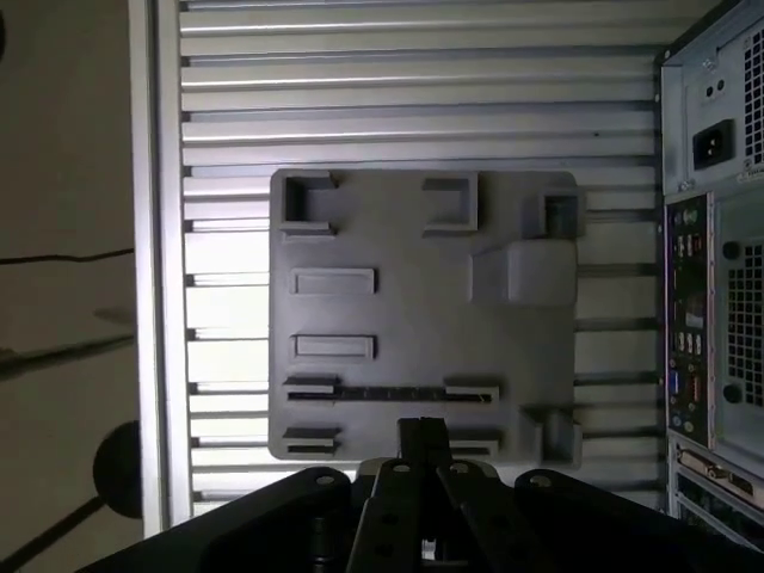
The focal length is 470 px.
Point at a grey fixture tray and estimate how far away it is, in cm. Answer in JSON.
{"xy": [423, 285], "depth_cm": 33.2}
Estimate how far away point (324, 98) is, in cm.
33.9
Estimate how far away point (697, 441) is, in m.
0.295
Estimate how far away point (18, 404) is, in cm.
116.1
